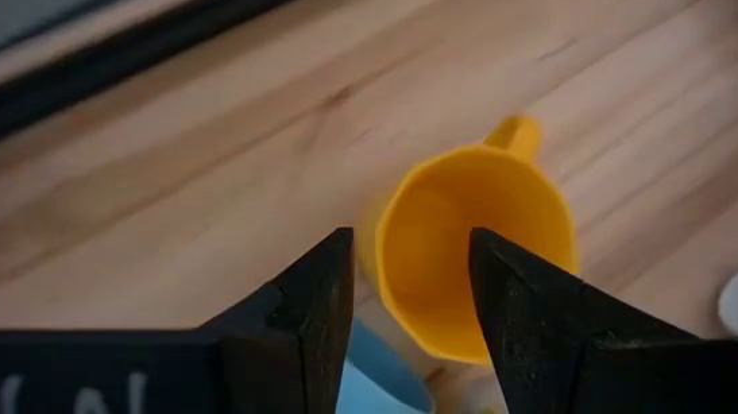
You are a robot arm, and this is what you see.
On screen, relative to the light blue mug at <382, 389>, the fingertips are higher.
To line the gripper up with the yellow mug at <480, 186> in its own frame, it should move 0.042 m to the right and 0.026 m down.
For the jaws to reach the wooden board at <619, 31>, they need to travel 0.164 m to the right, 0.046 m up and 0.236 m forward.
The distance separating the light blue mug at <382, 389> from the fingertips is 0.103 m.
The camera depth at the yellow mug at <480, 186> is 0.223 m.
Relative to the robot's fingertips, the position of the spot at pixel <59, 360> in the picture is lower.
